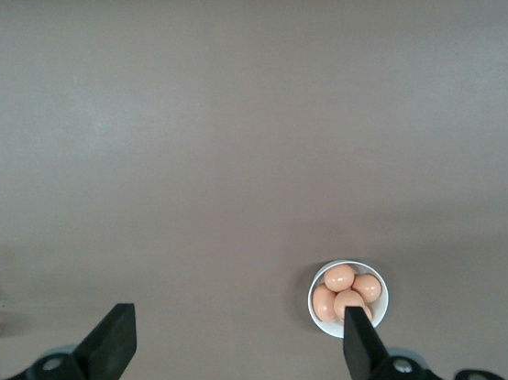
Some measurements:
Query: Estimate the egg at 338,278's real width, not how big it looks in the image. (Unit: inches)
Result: 1.8 inches
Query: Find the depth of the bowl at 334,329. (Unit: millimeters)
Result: 525 millimeters
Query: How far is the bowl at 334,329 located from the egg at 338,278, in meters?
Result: 0.080 meters
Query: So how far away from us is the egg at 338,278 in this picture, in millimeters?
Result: 511 millimeters
